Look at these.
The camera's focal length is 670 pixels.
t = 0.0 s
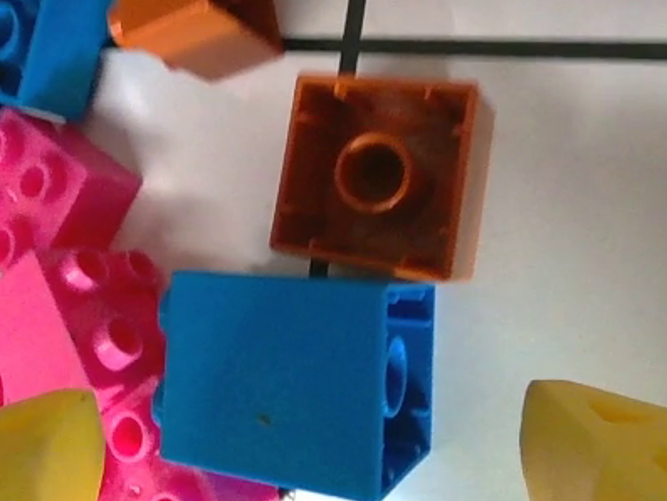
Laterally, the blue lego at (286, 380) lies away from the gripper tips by 0.3 centimetres to the left.
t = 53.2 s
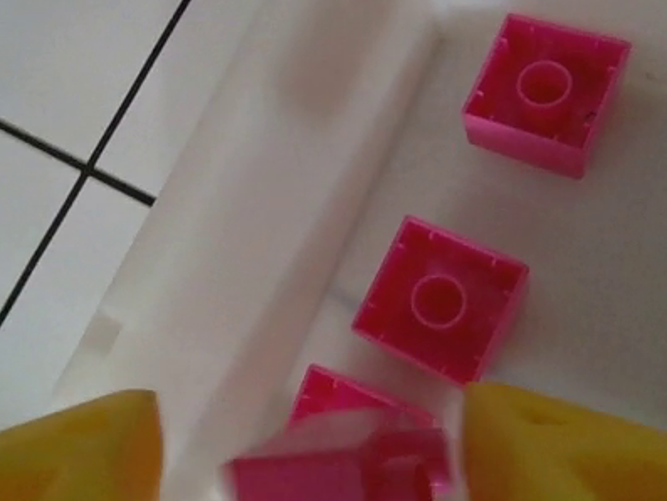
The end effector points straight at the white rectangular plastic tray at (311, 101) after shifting 0.2 centimetres to the right and 2.0 centimetres up.
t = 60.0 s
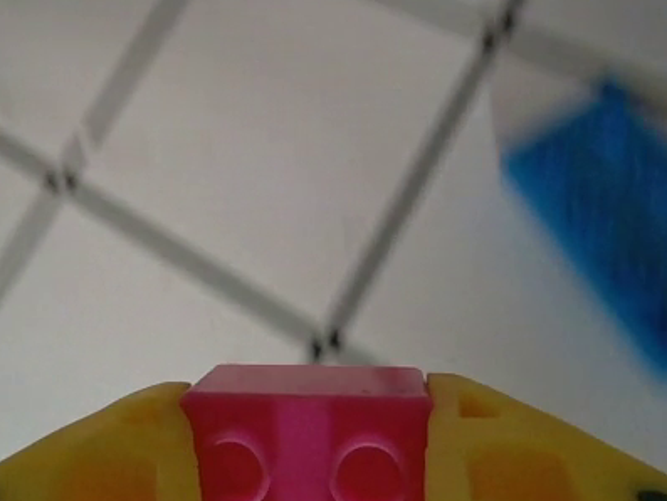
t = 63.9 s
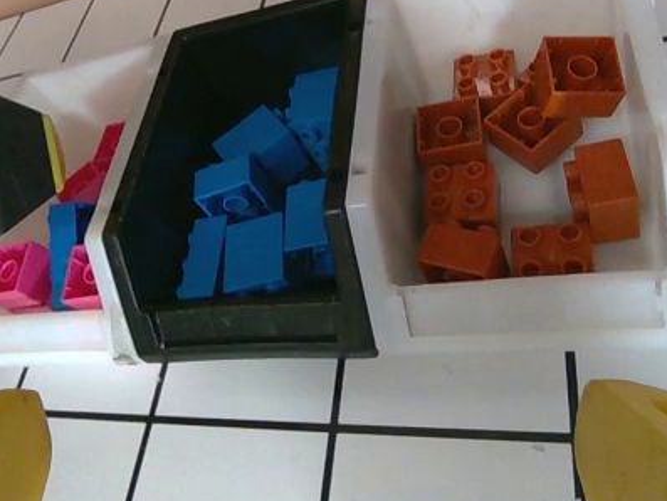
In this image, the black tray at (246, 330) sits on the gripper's left.
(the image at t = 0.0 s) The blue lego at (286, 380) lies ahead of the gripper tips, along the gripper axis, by 0.9 centimetres.
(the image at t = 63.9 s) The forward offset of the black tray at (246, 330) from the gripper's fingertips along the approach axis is 16.7 centimetres.
